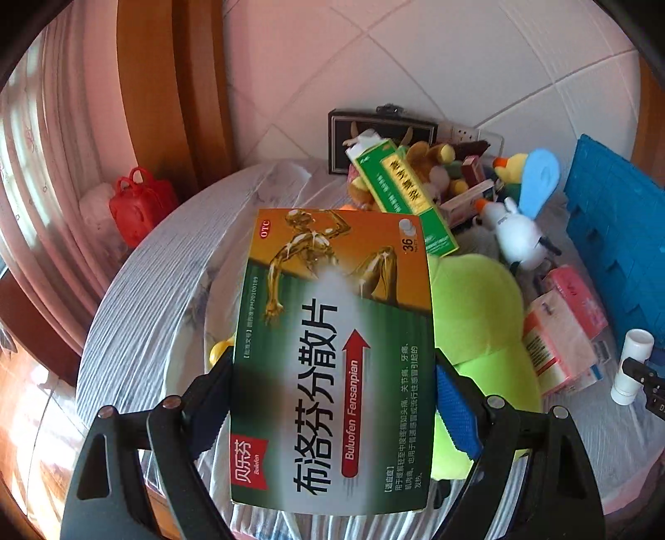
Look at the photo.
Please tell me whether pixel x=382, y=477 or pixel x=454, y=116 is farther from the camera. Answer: pixel x=454, y=116
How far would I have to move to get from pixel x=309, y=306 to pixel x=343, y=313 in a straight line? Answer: roughly 0.6 in
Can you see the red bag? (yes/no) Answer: yes
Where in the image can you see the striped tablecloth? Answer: x=137, y=316
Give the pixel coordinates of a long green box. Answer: x=399, y=191
